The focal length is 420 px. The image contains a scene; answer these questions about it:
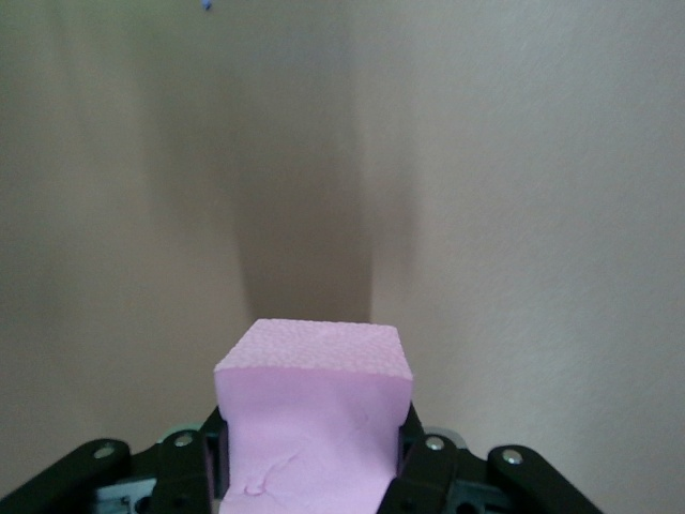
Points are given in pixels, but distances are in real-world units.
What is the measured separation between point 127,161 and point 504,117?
0.21 metres

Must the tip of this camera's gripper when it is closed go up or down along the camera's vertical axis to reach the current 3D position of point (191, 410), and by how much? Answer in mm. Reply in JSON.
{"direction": "down", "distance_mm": 31}

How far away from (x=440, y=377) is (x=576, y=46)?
0.575 feet

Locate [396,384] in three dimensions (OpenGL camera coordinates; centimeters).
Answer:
(1.5, -3.6, -12.2)

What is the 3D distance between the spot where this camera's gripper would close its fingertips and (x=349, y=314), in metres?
0.07

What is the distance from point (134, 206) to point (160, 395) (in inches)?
4.67

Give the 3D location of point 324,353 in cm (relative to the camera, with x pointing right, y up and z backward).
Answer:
(-0.7, -3.0, -13.5)

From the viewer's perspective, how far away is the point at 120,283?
0.829 ft

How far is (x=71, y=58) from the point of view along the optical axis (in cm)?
23.7

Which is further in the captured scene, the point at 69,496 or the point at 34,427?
the point at 34,427

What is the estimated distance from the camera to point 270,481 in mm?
124

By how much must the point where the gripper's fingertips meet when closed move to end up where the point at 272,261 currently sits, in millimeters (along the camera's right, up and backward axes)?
(-31, 62, -69)

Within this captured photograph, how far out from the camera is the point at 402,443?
123 mm

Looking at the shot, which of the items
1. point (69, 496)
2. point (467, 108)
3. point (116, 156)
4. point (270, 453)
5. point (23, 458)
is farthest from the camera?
point (23, 458)

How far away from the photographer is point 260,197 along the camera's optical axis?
229mm

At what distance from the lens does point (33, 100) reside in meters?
0.24

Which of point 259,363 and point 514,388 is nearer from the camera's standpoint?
point 259,363

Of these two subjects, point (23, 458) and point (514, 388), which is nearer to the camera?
point (514, 388)

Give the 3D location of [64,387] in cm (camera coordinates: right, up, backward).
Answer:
(-18.6, -8.3, -27.2)

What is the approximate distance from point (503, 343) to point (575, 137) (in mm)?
107

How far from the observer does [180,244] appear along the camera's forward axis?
9.52 inches

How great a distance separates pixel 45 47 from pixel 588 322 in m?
0.34

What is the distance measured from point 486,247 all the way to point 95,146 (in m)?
0.23

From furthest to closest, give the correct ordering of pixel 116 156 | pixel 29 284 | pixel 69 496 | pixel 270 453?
1. pixel 29 284
2. pixel 116 156
3. pixel 270 453
4. pixel 69 496

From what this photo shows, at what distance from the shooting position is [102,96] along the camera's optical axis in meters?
0.24

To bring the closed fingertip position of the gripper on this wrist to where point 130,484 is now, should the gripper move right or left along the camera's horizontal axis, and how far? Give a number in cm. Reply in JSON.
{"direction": "left", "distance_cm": 4.4}

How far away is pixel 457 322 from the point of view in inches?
8.65
